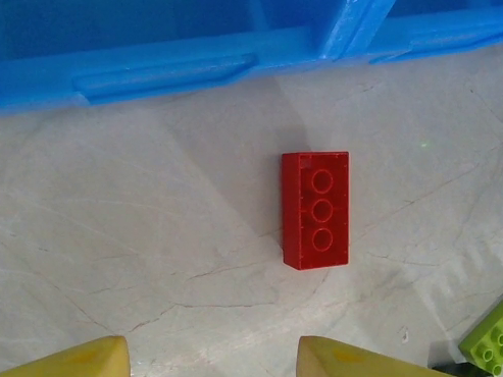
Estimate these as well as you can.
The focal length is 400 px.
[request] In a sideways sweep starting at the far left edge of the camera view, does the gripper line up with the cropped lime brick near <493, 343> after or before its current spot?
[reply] after
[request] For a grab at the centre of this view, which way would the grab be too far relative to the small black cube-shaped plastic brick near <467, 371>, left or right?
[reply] left
